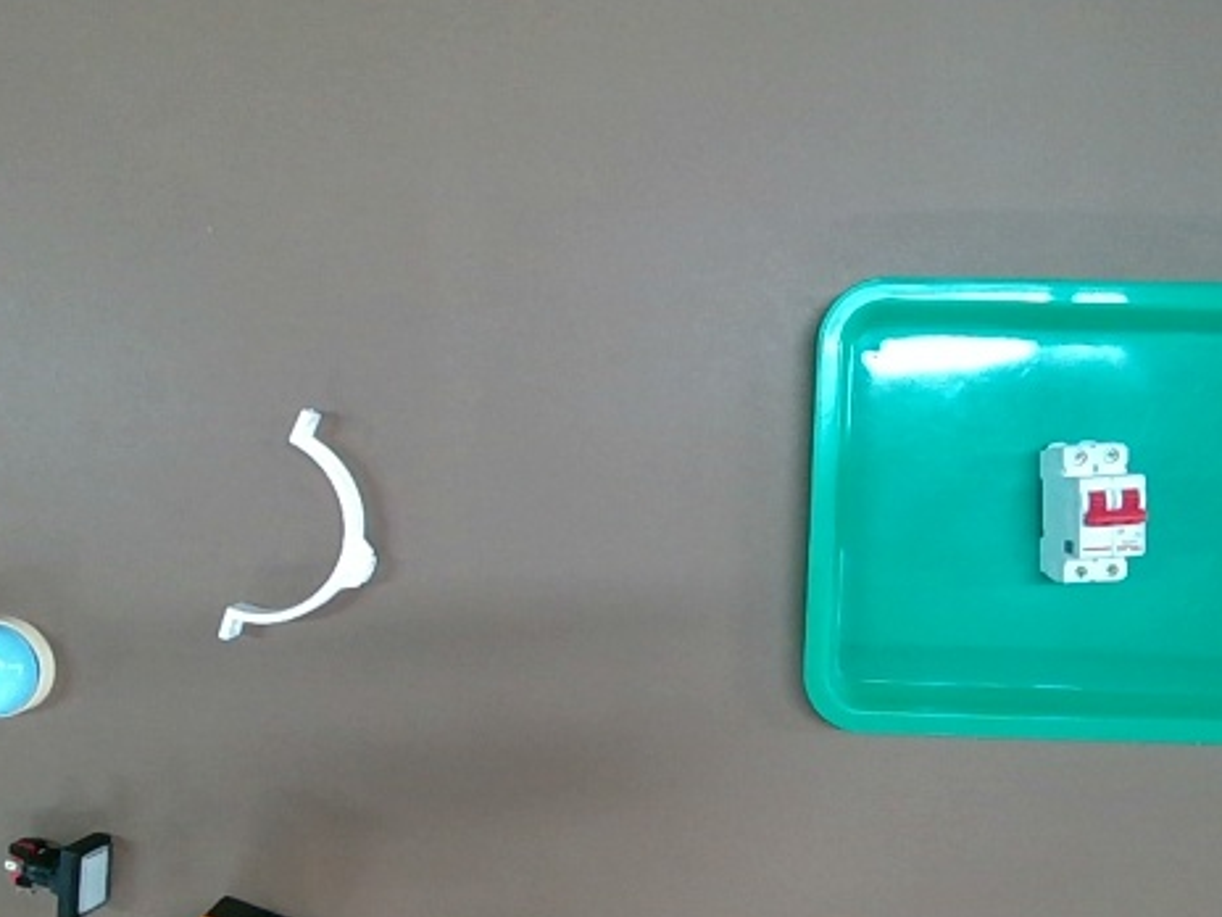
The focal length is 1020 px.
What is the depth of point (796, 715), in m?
0.636
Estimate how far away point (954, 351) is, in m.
0.597
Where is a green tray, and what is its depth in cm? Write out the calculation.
Position in the image: (854, 628)
Endpoints: (1103, 738), (1118, 283)
Apparent span = sqrt((1118 - 1103)**2 + (738 - 283)**2) = 455 px
Real span ~ 26.0 cm
Distance = focal length * real span / apparent span = 1020 * 26.0 / 455 = 58.3 cm
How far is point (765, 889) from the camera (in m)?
0.656
